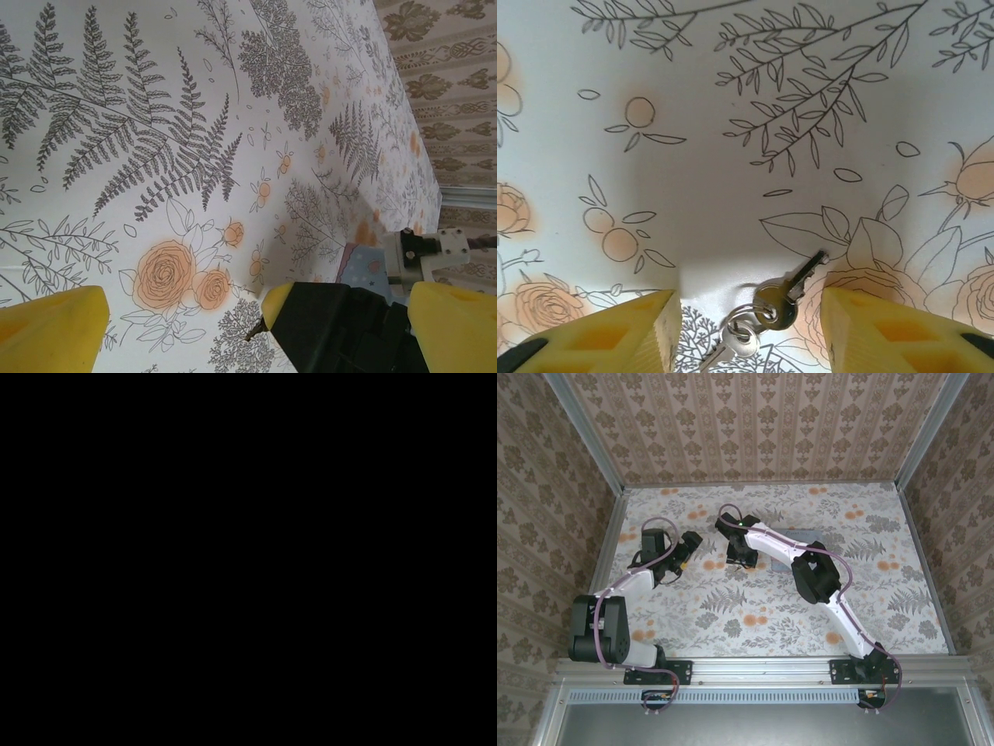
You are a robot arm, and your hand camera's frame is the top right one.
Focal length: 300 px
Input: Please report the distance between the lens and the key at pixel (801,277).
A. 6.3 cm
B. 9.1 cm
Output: B
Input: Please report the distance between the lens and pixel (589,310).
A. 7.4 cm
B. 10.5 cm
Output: B
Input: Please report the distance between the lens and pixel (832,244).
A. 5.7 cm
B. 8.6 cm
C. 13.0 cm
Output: B
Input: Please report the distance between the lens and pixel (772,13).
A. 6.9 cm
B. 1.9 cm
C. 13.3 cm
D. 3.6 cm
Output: A
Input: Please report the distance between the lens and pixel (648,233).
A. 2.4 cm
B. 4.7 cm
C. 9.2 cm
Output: C
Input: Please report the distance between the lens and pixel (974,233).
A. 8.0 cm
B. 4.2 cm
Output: A
